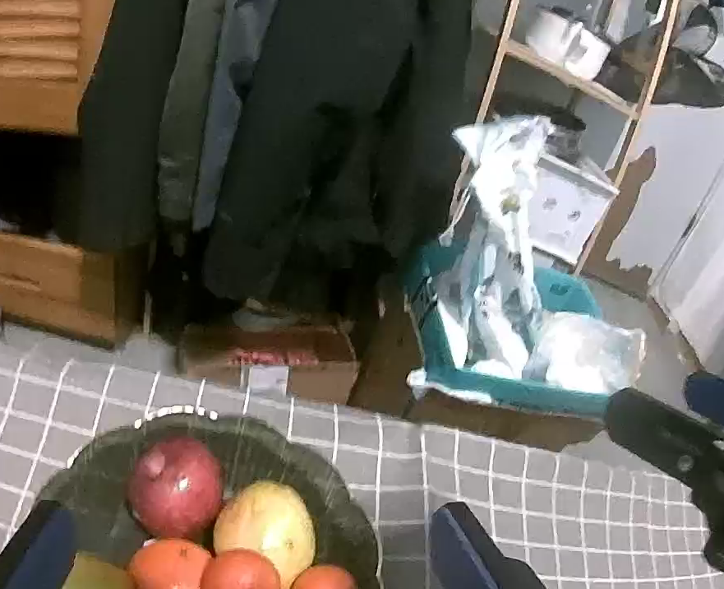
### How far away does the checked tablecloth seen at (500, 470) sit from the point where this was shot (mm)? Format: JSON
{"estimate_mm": 458}

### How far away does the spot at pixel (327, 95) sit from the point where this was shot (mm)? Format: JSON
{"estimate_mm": 494}

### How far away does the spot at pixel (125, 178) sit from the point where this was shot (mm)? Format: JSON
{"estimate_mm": 560}

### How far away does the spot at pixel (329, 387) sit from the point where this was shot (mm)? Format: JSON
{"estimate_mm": 815}

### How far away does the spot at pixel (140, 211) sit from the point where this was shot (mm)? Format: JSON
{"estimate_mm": 587}

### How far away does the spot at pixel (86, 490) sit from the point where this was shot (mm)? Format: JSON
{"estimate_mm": 296}

